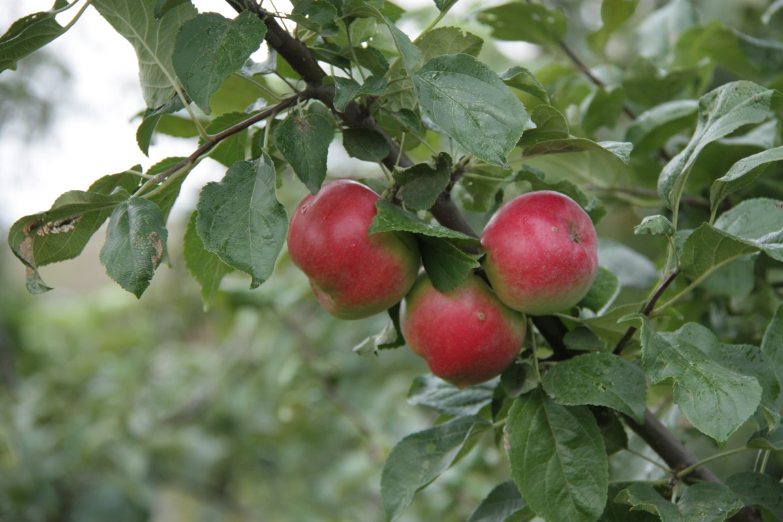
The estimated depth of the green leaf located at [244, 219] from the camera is 487mm.
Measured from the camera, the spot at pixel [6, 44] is 510mm away.
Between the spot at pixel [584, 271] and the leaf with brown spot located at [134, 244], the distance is 239mm.
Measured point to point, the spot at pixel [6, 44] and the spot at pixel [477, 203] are 289mm apart.
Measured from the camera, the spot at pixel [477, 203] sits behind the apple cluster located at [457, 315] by 82mm.
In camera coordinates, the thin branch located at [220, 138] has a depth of 530mm.
